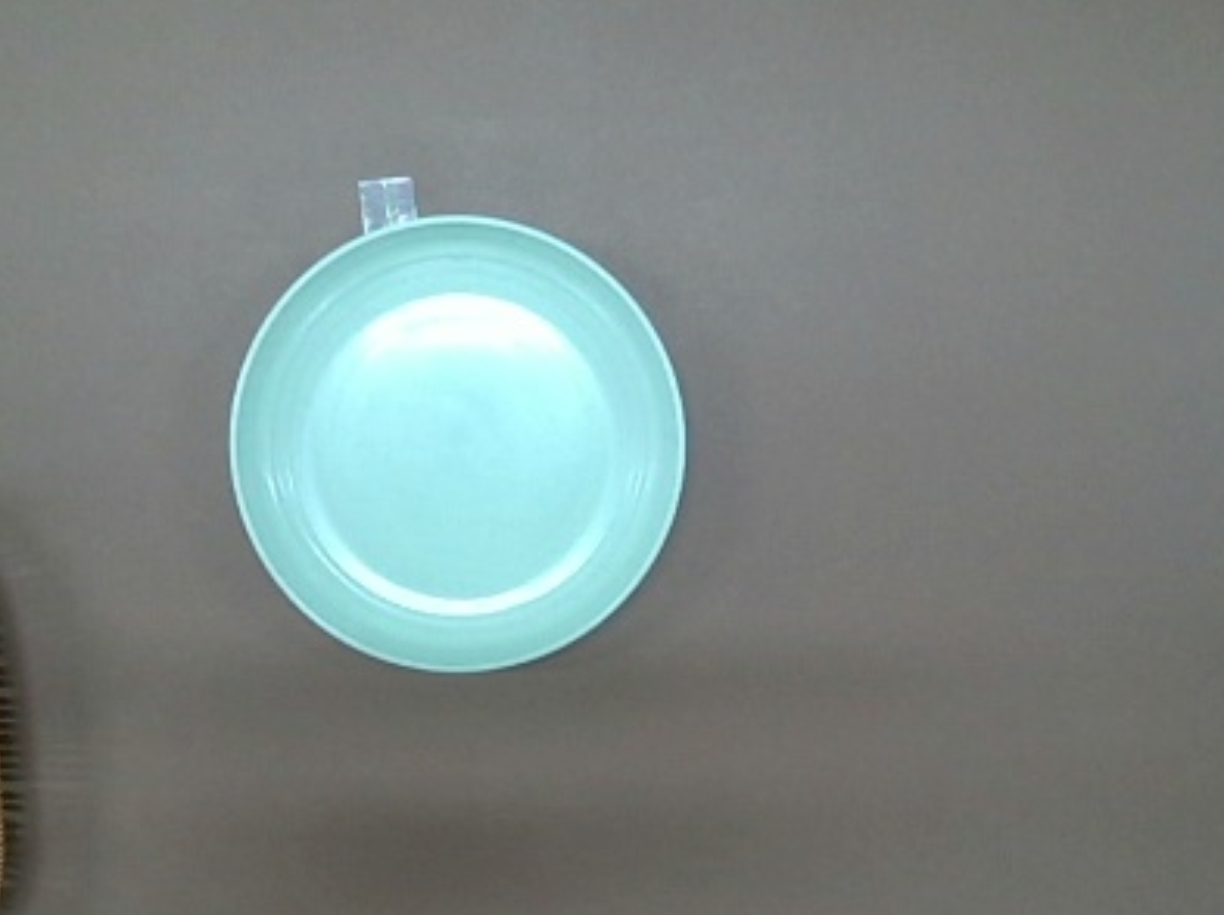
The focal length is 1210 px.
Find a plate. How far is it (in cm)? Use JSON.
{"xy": [459, 406], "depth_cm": 54.1}
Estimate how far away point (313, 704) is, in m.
0.566
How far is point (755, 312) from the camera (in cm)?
53.9
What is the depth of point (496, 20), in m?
0.523
